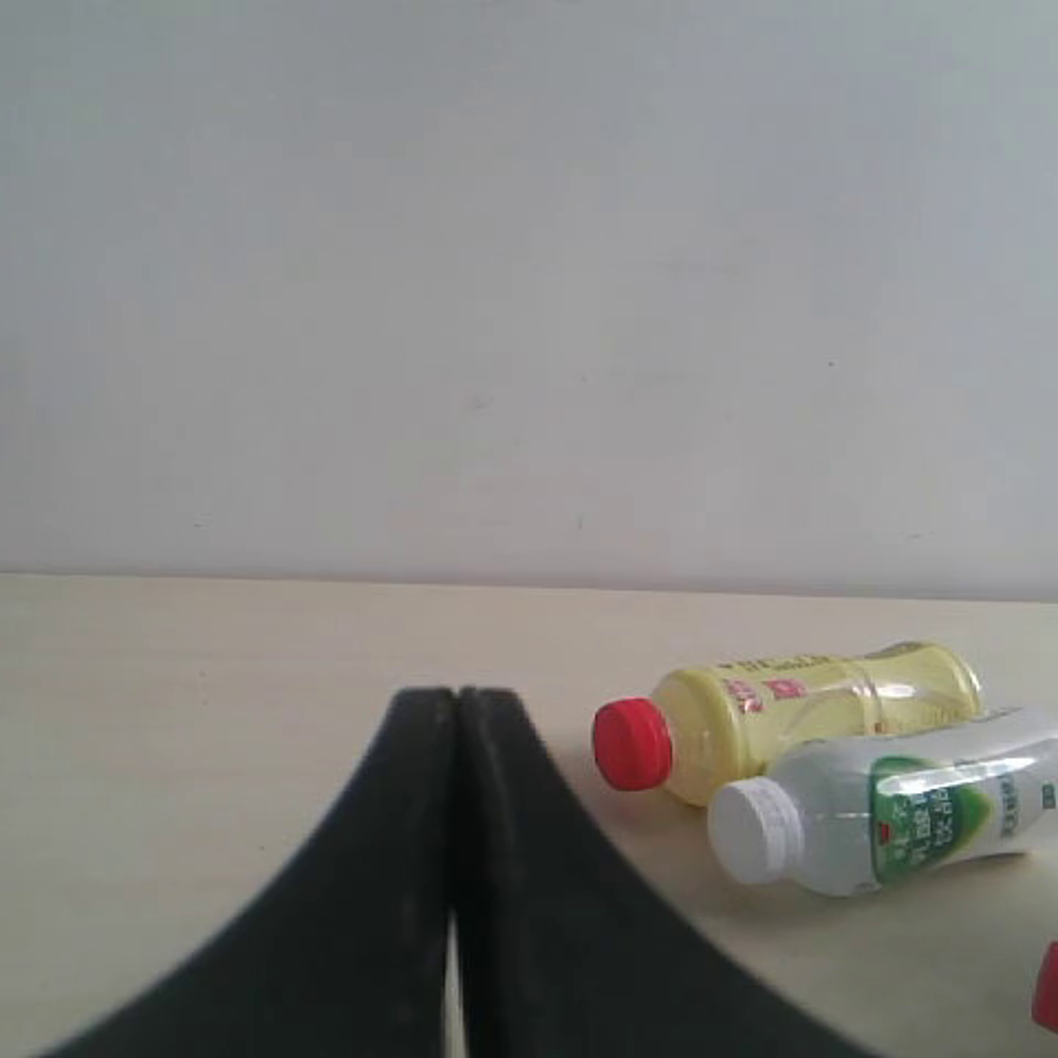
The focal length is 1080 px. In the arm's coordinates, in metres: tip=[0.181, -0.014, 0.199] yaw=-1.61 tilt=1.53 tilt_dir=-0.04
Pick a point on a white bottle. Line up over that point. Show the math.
White bottle: pixel (847, 816)
Going straight down, the gripper lands: below the image
Error right in the image ≈ 0.173 m
Error up in the image ≈ 0.253 m
Image right, in the arm's axes = (cos(yaw), sin(yaw)) = (cos(-1.61), sin(-1.61)) = (-0.039, -0.999)
Image up, in the arm's axes = (-sin(yaw), cos(yaw)) = (0.999, -0.039)
Move = error right × image right + error up × image up = 0.173 × (-0.039, -0.999) + 0.253 × (0.999, -0.039) = (0.246, -0.183) m
Goal = tip + move = (0.181, -0.014) + (0.246, -0.183) = (0.427, -0.197) m
Distance to move = √(0.246² + (-0.183)²) = 0.307 m
Lined up before moving (within 0.02 m)? 0.307 ≥ 0.02, so no
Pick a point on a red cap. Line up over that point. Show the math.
Red cap: pixel (631, 743)
Going straight down, the gripper lands: below the image
Error right in the image ≈ 0.097 m
Error up in the image ≈ 0.309 m
Image right, in the arm's axes = (cos(yaw), sin(yaw)) = (cos(-1.61), sin(-1.61)) = (-0.039, -0.999)
Image up, in the arm's axes = (-sin(yaw), cos(yaw)) = (0.999, -0.039)
Move = error right × image right + error up × image up = 0.097 × (-0.039, -0.999) + 0.309 × (0.999, -0.039) = (0.305, -0.109) m
Goal = tip + move = (0.181, -0.014) + (0.305, -0.109) = (0.486, -0.123) m
Distance to move = √(0.305² + (-0.109)²) = 0.324 m
Lined up before moving (within 0.02 m)? 0.324 ≥ 0.02, so no
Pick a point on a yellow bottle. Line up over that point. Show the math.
Yellow bottle: pixel (715, 721)
Going straight down, the gripper lands: below the image
Error right in the image ≈ 0.134 m
Error up in the image ≈ 0.311 m
Image right, in the arm's axes = (cos(yaw), sin(yaw)) = (cos(-1.61), sin(-1.61)) = (-0.039, -0.999)
Image up, in the arm's axes = (-sin(yaw), cos(yaw)) = (0.999, -0.039)
Move = error right × image right + error up × image up = 0.134 × (-0.039, -0.999) + 0.311 × (0.999, -0.039) = (0.305, -0.146) m
Goal = tip + move = (0.181, -0.014) + (0.305, -0.146) = (0.486, -0.160) m
Distance to move = √(0.305² + (-0.146)²) = 0.338 m
Lined up before moving (within 0.02 m)? 0.338 ≥ 0.02, so no
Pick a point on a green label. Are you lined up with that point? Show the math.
Green label: pixel (926, 814)
Going straight down, the gripper lands: below the image
Error right in the image ≈ 0.209 m
Error up in the image ≈ 0.261 m
Image right, in the arm's axes = (cos(yaw), sin(yaw)) = (cos(-1.61), sin(-1.61)) = (-0.039, -0.999)
Image up, in the arm's axes = (-sin(yaw), cos(yaw)) = (0.999, -0.039)
Move = error right × image right + error up × image up = 0.209 × (-0.039, -0.999) + 0.261 × (0.999, -0.039) = (0.253, -0.219) m
Goal = tip + move = (0.181, -0.014) + (0.253, -0.219) = (0.434, -0.233) m
Distance to move = √(0.253² + (-0.219)²) = 0.335 m
Lined up (within 0.02 m)? 0.335 ≥ 0.02, so no
